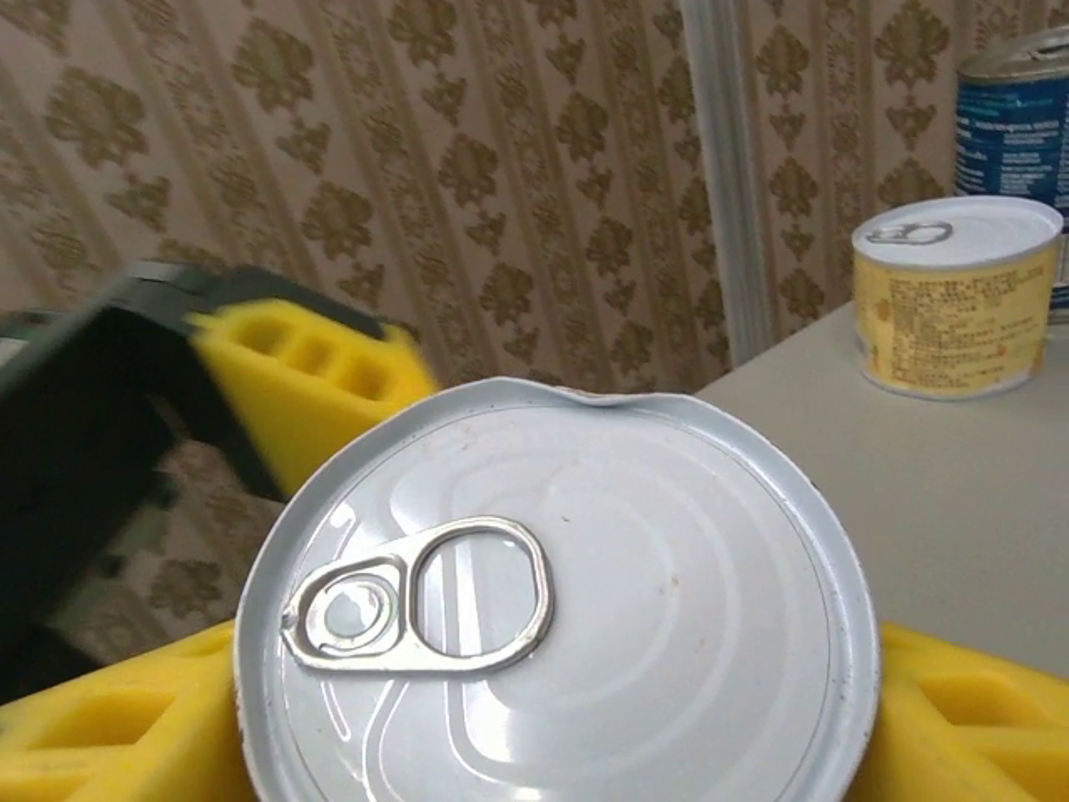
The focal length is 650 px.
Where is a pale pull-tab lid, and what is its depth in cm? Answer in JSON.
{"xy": [560, 604], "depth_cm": 7.6}
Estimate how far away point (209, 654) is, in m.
0.078
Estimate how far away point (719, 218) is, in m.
0.821
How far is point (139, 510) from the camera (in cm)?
15.3
